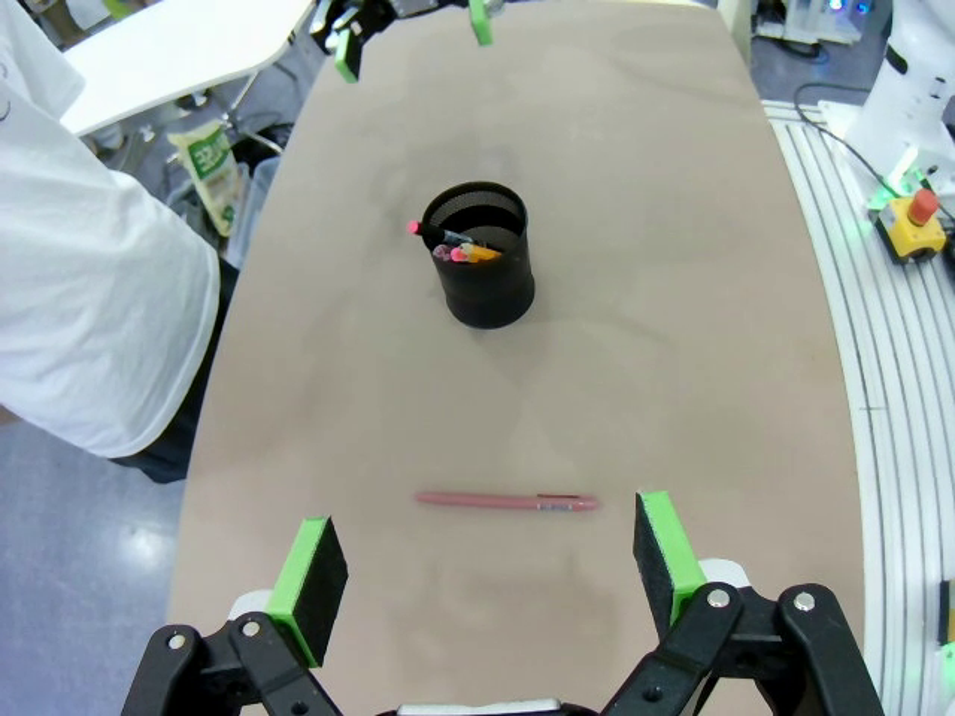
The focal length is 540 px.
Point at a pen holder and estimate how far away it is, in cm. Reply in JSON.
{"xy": [488, 294], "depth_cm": 42.8}
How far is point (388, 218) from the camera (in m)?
0.548
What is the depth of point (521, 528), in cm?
40.5
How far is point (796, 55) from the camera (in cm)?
184.5
